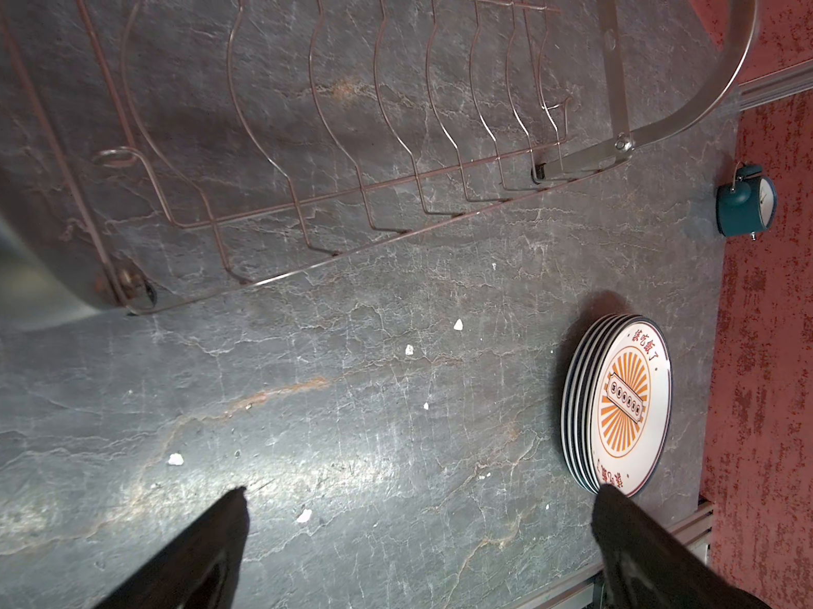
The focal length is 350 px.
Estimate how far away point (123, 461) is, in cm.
16.2
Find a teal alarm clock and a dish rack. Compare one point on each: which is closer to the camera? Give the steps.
Teal alarm clock: at (747, 199), depth ~ 54.5 cm
Dish rack: at (347, 188), depth ~ 21.9 cm
Compare the depths: 21.9 < 54.5
Closer: dish rack
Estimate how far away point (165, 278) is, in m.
0.168
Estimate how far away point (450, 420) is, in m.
0.274
